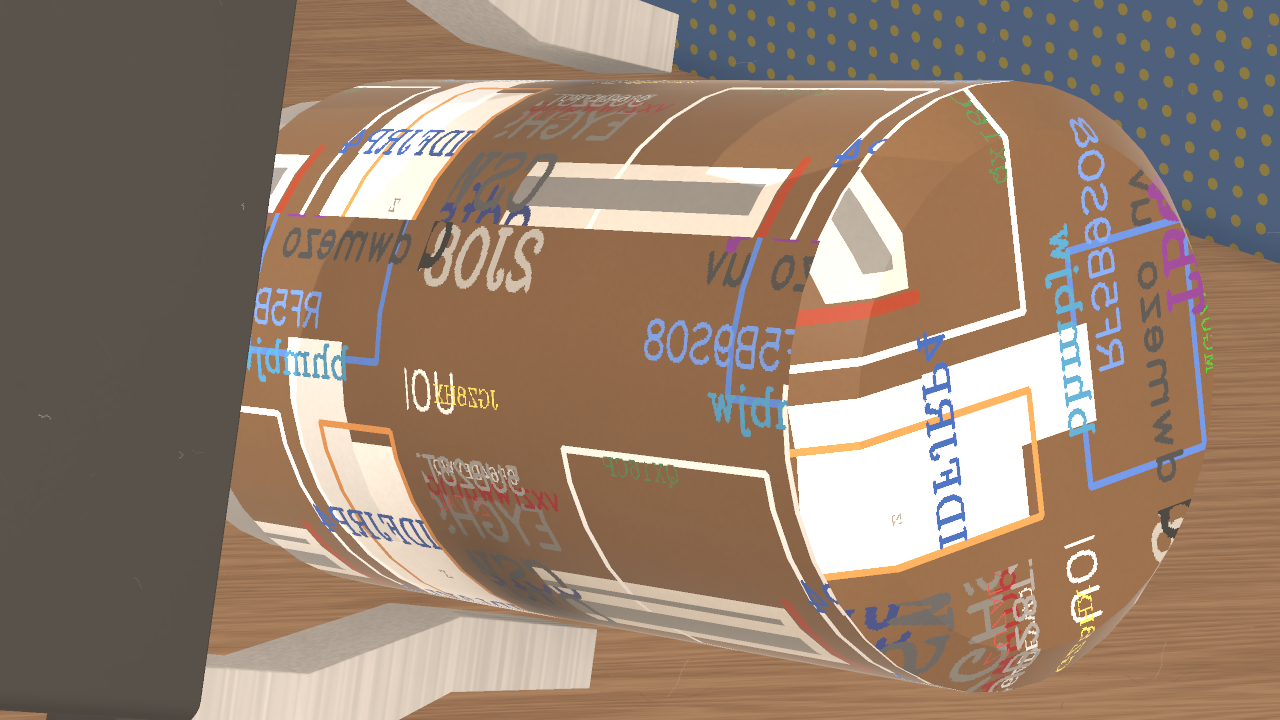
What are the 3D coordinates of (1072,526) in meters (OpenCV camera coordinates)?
(0.055, 0.021, 0.446)

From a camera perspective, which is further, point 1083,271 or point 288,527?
point 288,527

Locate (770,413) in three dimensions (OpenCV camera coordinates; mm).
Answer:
(16, 6, 423)

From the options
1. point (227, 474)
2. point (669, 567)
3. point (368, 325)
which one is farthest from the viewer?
point (368, 325)

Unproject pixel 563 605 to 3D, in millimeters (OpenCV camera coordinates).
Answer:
(-11, 34, 484)

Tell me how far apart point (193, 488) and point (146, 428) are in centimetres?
1.0

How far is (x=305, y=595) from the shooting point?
2.497m

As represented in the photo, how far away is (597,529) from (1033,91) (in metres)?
0.080

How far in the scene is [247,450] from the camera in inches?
20.15

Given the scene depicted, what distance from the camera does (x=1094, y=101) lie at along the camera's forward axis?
3161 millimetres

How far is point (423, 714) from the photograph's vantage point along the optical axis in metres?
2.336

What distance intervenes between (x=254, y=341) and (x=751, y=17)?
2981mm

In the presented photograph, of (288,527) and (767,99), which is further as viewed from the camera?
(288,527)

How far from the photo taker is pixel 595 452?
44.9 cm

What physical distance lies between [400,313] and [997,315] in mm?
89

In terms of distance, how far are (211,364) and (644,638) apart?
2.022 metres

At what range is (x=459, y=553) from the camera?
0.488 m

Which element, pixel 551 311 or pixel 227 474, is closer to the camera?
pixel 227 474

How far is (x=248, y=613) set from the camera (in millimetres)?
2473

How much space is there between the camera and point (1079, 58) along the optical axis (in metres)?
3.160

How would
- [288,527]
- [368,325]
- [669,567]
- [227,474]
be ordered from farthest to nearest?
[288,527]
[368,325]
[669,567]
[227,474]

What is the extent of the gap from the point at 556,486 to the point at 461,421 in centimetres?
1.9

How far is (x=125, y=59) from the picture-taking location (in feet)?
1.340
